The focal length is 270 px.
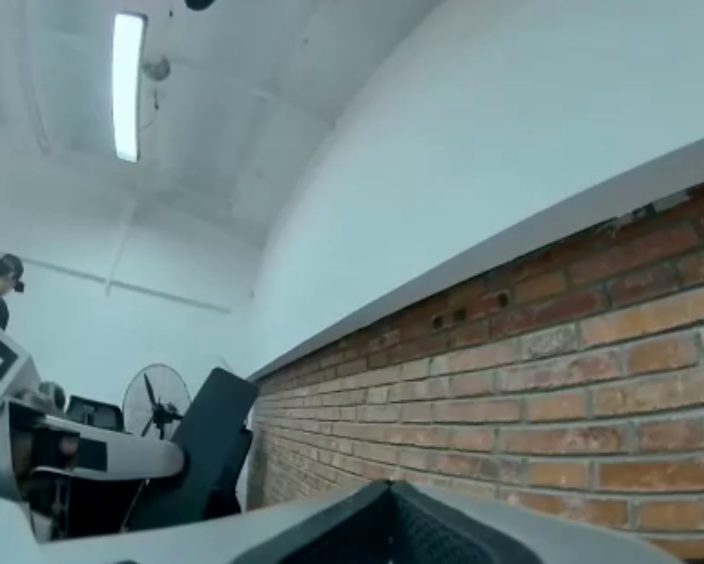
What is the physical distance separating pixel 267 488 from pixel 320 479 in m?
0.887

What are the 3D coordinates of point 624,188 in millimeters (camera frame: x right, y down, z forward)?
(382, -162, 293)

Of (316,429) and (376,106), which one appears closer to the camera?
(316,429)

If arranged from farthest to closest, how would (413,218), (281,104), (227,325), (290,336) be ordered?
1. (227,325)
2. (281,104)
3. (290,336)
4. (413,218)

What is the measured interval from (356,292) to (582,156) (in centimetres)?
63.8

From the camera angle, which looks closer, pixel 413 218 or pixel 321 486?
pixel 413 218

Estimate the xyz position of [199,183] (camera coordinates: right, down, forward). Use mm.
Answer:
(-1526, -1031, 2698)

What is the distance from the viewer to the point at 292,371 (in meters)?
1.584

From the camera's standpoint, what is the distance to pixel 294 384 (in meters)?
1.505

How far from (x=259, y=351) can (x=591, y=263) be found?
189.0 centimetres

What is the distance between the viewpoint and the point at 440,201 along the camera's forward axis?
61.6 centimetres

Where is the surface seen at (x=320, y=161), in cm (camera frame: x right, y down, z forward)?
(-23.6, -86.4, 199.6)

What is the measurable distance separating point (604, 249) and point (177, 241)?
338.6cm

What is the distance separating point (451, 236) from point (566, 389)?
0.362 meters

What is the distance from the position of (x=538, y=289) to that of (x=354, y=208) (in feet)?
2.476

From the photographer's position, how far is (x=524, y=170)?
0.433m

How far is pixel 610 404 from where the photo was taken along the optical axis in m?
0.281

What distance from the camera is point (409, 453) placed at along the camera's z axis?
1.964 ft

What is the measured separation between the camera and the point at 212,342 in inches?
102.08

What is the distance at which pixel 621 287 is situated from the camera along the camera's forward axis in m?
0.332

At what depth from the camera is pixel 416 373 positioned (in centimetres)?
68.6

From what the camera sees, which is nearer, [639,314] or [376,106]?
[639,314]

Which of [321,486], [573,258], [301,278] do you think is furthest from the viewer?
[301,278]
